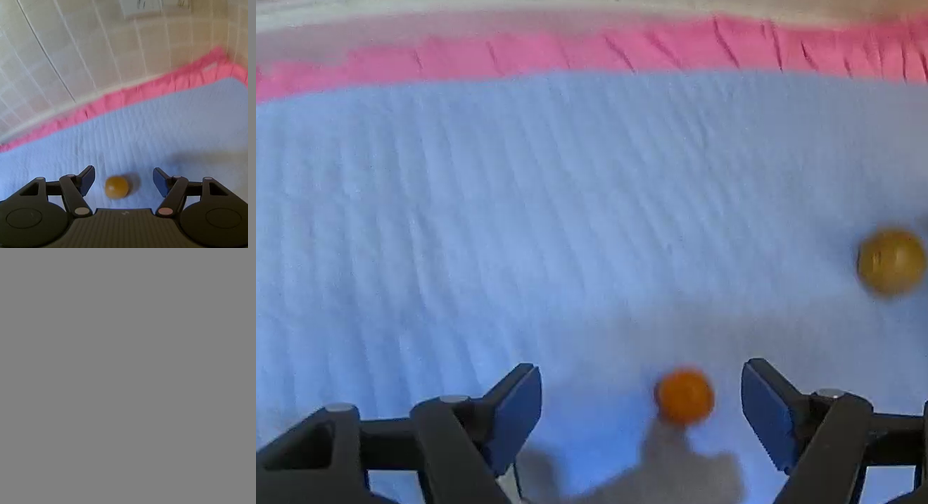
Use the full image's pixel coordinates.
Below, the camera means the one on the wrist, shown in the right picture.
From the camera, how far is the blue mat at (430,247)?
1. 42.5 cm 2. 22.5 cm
2
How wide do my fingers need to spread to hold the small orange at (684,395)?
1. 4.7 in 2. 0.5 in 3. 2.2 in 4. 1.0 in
4
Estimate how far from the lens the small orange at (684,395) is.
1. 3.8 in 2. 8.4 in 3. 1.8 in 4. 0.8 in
2
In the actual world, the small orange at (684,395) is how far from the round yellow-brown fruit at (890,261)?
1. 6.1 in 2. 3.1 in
1
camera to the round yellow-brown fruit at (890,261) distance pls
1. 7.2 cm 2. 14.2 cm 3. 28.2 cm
3
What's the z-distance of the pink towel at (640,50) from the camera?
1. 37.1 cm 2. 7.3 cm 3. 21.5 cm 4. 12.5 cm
1
